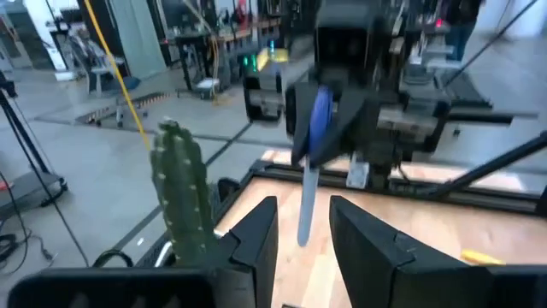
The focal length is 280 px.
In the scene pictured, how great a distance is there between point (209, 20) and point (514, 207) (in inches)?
204.70

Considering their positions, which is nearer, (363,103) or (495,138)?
(363,103)

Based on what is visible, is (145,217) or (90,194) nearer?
(145,217)

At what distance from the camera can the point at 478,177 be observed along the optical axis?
0.629 m

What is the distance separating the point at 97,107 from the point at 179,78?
1714 millimetres

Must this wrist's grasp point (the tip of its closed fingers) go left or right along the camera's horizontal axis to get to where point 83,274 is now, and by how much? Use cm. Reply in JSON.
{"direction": "left", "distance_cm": 3.5}

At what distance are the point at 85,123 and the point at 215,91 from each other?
1.953m

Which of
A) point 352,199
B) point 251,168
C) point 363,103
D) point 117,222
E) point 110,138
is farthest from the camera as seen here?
point 110,138

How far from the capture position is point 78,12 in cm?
492.4

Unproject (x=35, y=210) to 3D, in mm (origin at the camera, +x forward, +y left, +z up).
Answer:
(2236, 1964, -435)

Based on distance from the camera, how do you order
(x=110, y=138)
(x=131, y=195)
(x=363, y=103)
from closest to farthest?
(x=363, y=103)
(x=131, y=195)
(x=110, y=138)

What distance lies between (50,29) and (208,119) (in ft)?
12.759

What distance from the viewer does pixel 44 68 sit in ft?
17.624

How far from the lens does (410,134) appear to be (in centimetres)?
23.9

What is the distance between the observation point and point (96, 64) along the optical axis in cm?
366.4

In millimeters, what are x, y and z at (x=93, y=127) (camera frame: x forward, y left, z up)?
(3813, 2532, 413)

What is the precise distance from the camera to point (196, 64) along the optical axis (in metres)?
4.782

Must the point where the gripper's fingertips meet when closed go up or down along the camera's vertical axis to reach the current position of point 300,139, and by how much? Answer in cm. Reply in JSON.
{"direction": "up", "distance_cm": 3.2}

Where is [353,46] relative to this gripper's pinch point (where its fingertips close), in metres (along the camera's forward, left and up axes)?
(0.123, -0.055, 0.112)

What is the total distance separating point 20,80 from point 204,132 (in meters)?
4.827

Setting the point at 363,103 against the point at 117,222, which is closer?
the point at 363,103

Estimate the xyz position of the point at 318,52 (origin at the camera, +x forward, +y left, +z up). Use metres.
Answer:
(0.249, -0.038, 0.094)

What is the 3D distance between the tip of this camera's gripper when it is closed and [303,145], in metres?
0.101

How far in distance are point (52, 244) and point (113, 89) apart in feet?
8.326

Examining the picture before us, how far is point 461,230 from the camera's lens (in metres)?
0.610

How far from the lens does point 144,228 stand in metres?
1.963

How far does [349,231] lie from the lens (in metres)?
0.081
